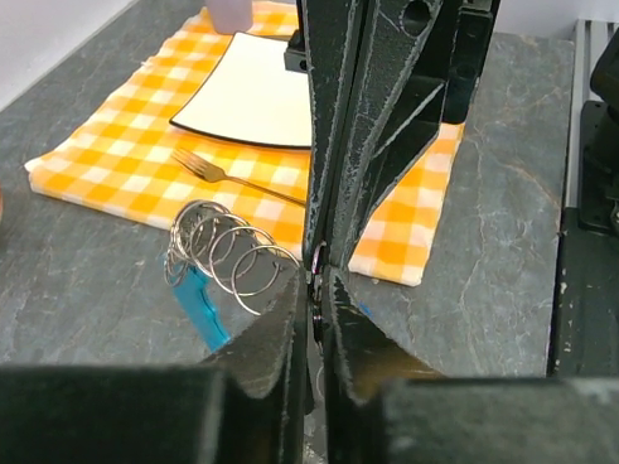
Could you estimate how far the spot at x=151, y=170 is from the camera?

21.6 inches.

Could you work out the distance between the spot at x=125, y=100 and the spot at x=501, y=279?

19.9 inches.

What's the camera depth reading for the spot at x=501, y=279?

17.1 inches.

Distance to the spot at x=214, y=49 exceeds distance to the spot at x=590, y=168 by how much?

8.3 inches.

